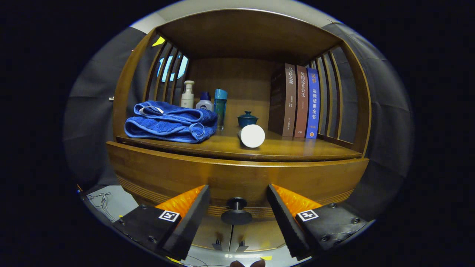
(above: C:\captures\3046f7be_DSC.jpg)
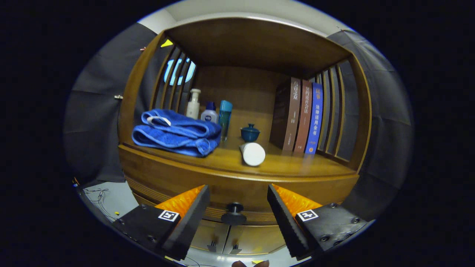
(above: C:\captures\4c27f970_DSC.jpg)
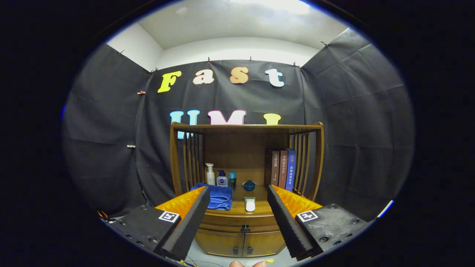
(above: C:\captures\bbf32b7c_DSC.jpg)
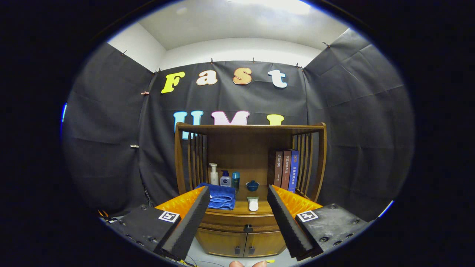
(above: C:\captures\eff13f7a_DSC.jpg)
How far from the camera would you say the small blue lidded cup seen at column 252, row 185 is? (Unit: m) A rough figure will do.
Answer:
0.60 m.
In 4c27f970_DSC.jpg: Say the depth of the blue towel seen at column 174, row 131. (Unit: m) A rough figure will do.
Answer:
0.20 m.
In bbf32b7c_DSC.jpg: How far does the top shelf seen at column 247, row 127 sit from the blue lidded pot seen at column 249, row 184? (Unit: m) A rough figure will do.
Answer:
0.39 m.
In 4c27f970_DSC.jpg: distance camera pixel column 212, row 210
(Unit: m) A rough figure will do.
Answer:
0.15 m.
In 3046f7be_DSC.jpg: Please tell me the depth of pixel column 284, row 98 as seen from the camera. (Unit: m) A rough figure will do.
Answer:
0.32 m.
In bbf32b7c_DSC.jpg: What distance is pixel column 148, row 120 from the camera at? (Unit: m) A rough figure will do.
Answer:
1.05 m.
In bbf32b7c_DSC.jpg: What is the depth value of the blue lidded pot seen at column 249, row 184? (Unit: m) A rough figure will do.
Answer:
0.61 m.
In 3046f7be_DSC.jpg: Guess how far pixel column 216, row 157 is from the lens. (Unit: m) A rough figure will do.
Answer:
0.16 m.
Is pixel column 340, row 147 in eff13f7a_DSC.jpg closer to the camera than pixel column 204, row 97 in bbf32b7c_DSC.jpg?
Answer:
Yes.
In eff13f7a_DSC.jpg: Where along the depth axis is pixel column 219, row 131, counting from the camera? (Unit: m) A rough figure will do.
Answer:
0.53 m.
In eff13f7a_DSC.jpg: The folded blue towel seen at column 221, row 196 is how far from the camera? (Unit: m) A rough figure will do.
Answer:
0.44 m.
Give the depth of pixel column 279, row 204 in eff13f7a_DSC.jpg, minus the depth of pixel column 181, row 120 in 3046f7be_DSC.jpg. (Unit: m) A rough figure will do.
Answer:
-0.10 m.
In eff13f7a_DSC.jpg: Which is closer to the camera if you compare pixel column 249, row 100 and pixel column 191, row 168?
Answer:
Pixel column 191, row 168.
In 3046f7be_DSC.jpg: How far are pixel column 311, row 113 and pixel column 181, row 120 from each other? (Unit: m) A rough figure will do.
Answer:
0.34 m.
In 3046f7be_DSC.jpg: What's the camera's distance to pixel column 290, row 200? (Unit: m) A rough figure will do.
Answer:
0.10 m.
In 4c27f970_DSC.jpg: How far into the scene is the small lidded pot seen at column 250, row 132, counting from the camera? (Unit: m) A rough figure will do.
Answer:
0.39 m.
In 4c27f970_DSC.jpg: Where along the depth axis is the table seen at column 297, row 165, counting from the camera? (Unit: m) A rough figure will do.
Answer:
0.21 m.
